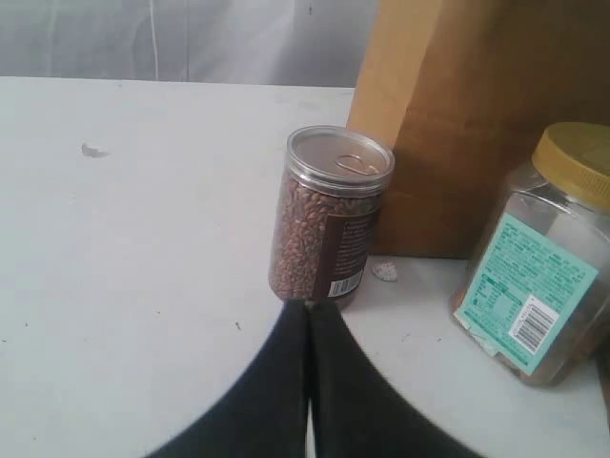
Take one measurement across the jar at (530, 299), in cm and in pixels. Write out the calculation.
Physical size ≈ 14.0 cm
Edge pixels: (530, 161), (530, 384)
Size in pixels = 384 − 161 = 223 px
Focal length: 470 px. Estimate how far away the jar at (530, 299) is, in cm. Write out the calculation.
Depth = focal length × physical size / size in pixels = 470 × 14.0 / 223 = 29.5 cm
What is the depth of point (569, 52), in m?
0.299
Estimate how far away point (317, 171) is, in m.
0.274
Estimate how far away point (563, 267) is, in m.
0.266
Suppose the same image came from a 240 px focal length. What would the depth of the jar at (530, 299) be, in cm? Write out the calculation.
Depth = focal length × physical size / size in pixels = 240 × 14.0 / 223 = 15.1 cm
